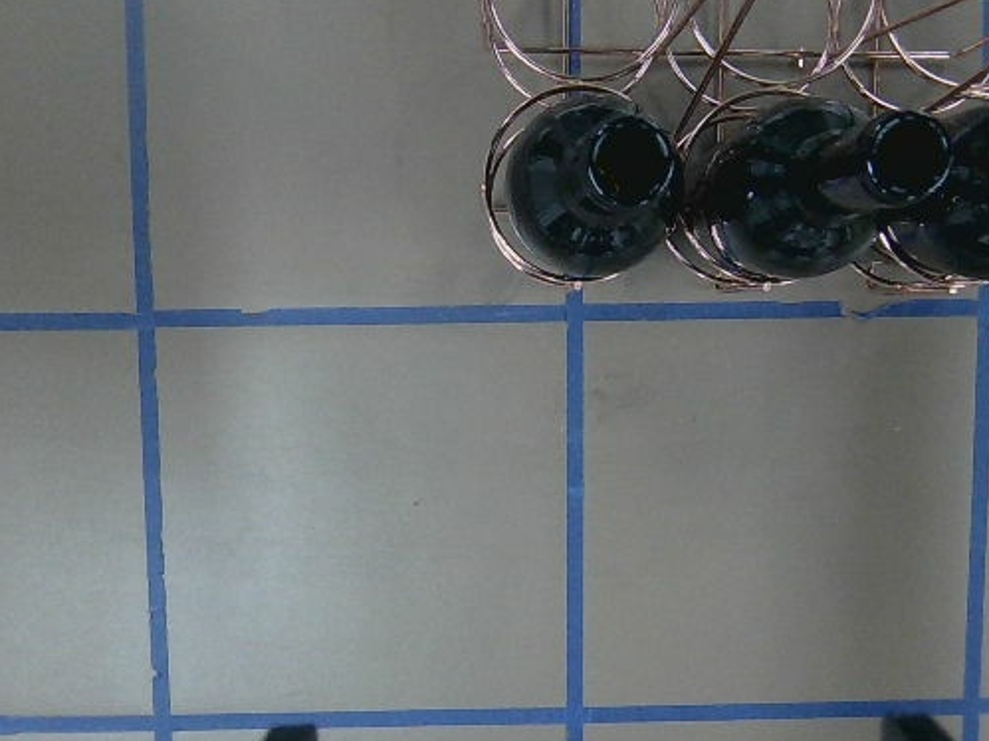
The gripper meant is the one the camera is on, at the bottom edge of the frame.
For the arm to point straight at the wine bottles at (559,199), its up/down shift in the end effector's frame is 4.5 in up.
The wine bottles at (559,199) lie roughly 8.7 in from the fingertips.
